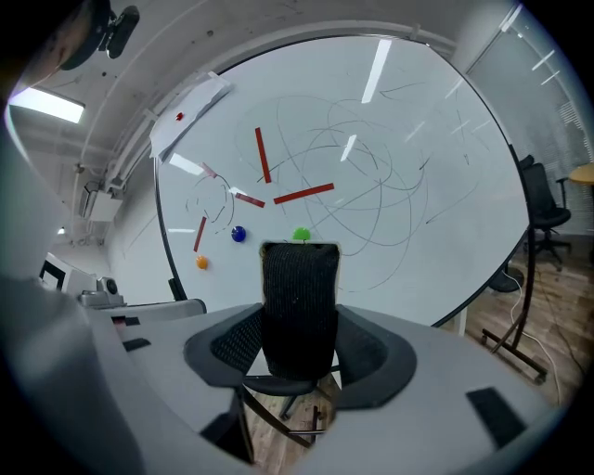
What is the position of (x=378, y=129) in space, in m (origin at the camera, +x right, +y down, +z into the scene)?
(0.155, -0.206, 0.211)

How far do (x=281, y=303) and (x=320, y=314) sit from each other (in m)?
0.029

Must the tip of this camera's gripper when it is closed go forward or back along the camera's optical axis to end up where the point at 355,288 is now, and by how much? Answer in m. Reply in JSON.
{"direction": "forward", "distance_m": 0.119}

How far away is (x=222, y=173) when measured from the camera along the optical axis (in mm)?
256

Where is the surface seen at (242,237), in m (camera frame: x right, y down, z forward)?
(-0.100, 0.004, 0.242)

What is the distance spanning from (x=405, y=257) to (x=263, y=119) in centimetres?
39.0

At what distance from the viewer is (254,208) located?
0.247 m

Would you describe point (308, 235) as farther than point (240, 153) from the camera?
No

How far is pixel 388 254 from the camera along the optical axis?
0.216 m

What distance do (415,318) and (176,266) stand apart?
0.550 meters

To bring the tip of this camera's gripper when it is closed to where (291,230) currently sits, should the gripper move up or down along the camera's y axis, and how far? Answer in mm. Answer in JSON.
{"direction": "up", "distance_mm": 62}

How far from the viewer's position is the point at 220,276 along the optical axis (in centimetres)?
26.1

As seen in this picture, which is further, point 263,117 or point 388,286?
point 263,117

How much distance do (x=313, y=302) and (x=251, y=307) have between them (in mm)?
47

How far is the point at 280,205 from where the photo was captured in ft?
0.787

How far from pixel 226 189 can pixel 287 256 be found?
0.766 feet

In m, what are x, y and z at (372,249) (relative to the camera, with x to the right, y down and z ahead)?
(0.126, 0.023, 0.220)

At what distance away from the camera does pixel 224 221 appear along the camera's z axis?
256 millimetres

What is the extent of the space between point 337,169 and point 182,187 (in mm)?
352

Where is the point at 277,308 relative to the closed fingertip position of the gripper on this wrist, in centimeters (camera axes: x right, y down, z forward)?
(-0.9, 0.1, -1.0)

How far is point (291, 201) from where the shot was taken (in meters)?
0.237

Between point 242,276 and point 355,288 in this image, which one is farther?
point 242,276

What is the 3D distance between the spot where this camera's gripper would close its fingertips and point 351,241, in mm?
158

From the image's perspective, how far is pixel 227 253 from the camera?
257 mm

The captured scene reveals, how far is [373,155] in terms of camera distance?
215mm
